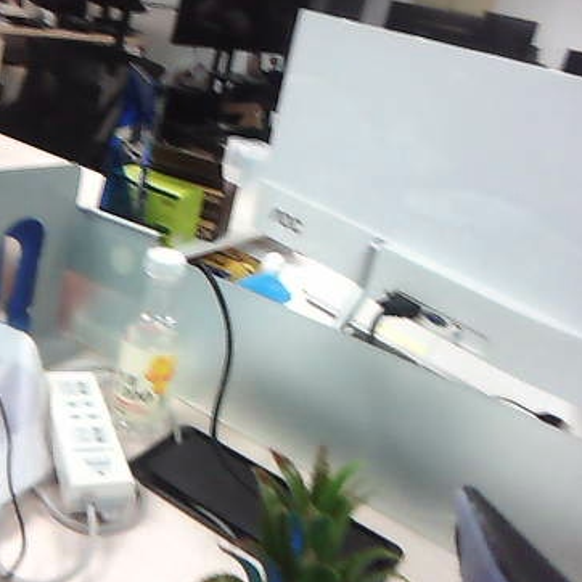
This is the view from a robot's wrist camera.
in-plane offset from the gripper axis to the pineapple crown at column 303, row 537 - right 3.3 centimetres; down 19.5 centimetres
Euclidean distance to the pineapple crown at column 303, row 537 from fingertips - 23.5 centimetres
